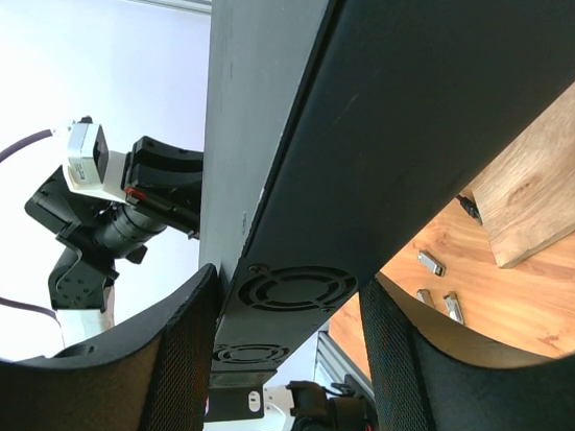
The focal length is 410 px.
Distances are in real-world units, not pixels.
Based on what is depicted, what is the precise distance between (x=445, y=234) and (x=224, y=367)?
0.408 meters

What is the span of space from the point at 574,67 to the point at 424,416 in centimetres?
6.7

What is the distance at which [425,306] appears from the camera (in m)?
0.100

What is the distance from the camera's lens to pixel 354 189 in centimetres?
8.5

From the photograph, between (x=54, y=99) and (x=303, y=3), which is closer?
(x=303, y=3)

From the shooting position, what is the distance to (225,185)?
147 millimetres

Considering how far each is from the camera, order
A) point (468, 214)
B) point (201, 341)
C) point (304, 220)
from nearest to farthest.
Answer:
point (304, 220)
point (201, 341)
point (468, 214)

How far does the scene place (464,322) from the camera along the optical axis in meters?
0.478

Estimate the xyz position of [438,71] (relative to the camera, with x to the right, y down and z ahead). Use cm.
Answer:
(2.3, -2.2, 6.2)

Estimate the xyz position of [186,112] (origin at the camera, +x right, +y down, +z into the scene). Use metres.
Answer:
(-0.224, -0.229, 0.900)

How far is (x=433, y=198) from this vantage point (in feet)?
0.295

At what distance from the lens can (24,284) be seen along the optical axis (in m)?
0.849

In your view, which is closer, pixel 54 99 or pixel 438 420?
pixel 438 420

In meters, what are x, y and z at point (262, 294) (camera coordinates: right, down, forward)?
(-0.008, 0.025, 0.126)

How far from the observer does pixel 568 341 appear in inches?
13.44

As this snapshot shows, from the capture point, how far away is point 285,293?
127mm

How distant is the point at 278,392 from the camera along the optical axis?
0.652m

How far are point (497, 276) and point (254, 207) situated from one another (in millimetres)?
418

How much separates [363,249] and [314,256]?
13mm

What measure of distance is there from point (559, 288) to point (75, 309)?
503mm

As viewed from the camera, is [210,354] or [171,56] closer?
[210,354]

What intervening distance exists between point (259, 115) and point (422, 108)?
0.125 ft

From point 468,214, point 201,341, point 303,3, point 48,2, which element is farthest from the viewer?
point 48,2
